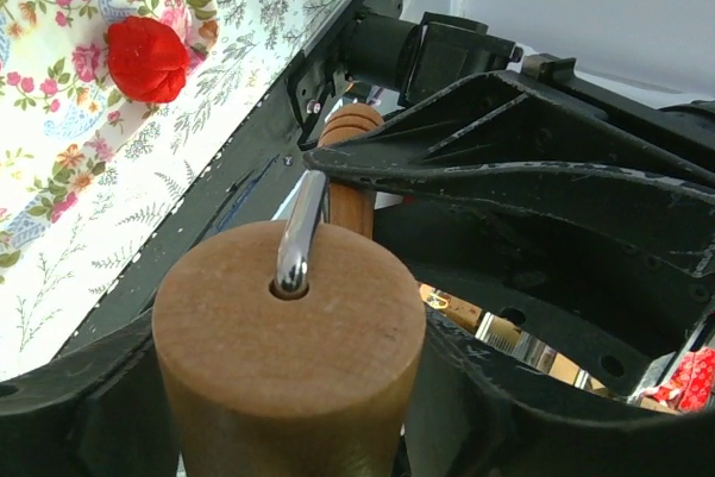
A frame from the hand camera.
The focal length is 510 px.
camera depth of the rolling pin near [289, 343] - 3 inches.
